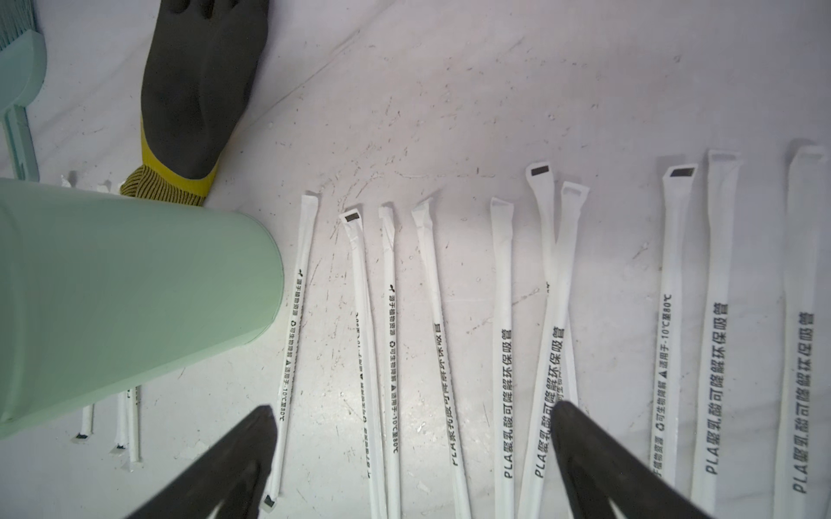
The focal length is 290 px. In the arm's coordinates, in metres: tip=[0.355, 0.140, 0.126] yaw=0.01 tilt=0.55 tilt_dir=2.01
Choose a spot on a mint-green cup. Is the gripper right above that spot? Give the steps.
Mint-green cup: pixel (140, 285)
Spot straight below the gripper: (450, 337)
Gap right in the picture ≈ -0.129 m
Gap up in the picture ≈ 0.037 m
Picture right, in the arm's axes = (cos(yaw), sin(yaw)) = (cos(0.01), sin(0.01)) = (1.000, 0.010)
Picture up, in the arm's axes = (-sin(yaw), cos(yaw)) = (-0.010, 1.000)
Move = gap right * picture right + gap up * picture up = -0.129 * (1.000, 0.010) + 0.037 * (-0.010, 1.000) = (-0.129, 0.036) m
Target = tip + move = (0.355, 0.140) + (-0.129, 0.036) = (0.226, 0.176) m
Distance to move = sqrt((-0.129)^2 + 0.036^2) = 0.134 m
Lined up (within 0.02 m)? 0.134 >= 0.02, so no
